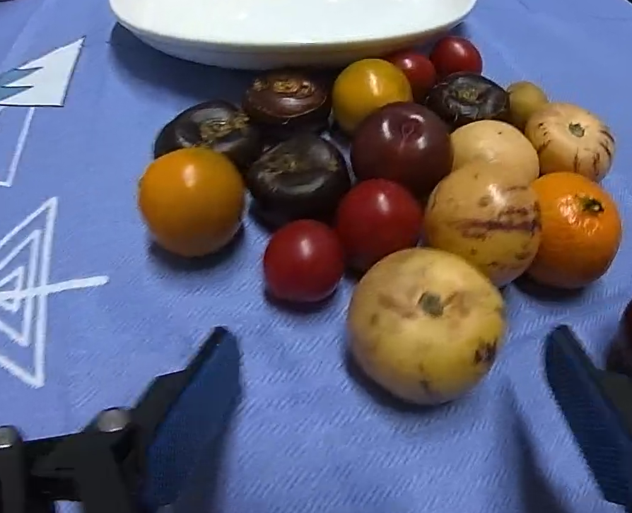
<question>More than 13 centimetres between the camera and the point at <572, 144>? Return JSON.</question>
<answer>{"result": true}</answer>
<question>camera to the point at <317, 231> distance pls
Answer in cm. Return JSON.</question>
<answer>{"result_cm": 14.1}</answer>
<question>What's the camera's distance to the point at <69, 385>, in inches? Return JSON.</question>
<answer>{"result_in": 5.1}</answer>
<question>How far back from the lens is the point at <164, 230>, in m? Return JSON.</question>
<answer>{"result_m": 0.141}</answer>
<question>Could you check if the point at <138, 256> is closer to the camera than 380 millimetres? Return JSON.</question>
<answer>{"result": true}</answer>
